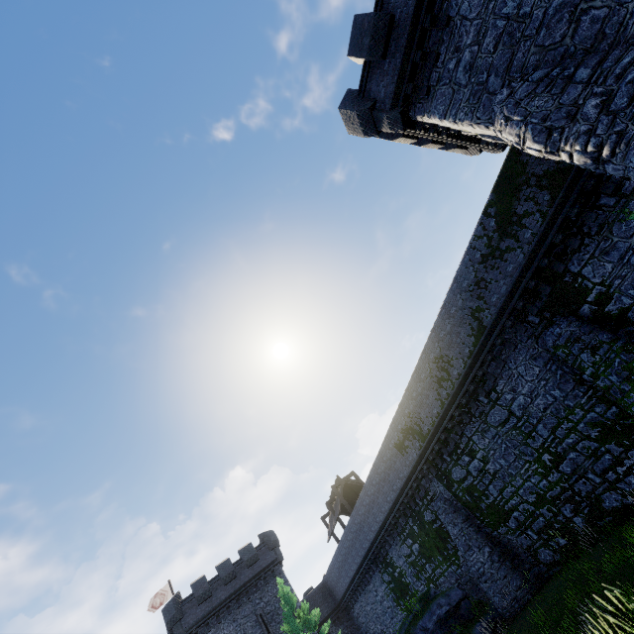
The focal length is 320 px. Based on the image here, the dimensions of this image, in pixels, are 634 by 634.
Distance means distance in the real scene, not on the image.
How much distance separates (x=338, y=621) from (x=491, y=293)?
37.9 meters

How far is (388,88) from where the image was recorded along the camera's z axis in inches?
506

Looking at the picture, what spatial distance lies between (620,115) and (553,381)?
10.1 metres

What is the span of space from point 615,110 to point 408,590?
3128cm

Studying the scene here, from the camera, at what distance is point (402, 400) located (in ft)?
66.0

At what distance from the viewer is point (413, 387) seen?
1919 centimetres

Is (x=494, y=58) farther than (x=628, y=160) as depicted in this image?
Yes

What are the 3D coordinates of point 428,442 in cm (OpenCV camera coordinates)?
(676, 760, 1923)

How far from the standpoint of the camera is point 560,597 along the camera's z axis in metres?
12.5

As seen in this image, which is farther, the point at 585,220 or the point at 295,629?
the point at 295,629

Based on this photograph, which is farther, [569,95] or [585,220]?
[585,220]

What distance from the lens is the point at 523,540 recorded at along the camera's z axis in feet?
53.8

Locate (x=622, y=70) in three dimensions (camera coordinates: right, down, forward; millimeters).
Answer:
(7600, -6121, 7883)

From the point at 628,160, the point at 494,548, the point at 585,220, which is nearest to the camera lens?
the point at 628,160

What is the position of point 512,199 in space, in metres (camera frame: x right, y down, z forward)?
(8.03, -4.82, 13.01)

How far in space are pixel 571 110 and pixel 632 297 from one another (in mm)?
7031

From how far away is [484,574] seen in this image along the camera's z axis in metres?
16.9

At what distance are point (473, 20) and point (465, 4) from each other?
648 mm

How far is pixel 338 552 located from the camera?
31.0 m

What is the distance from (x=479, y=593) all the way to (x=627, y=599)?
15.8m

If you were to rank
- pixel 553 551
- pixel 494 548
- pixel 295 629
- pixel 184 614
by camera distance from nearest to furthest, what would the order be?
1. pixel 553 551
2. pixel 494 548
3. pixel 295 629
4. pixel 184 614

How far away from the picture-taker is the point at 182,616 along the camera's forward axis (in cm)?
2878

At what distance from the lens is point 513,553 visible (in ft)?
55.5
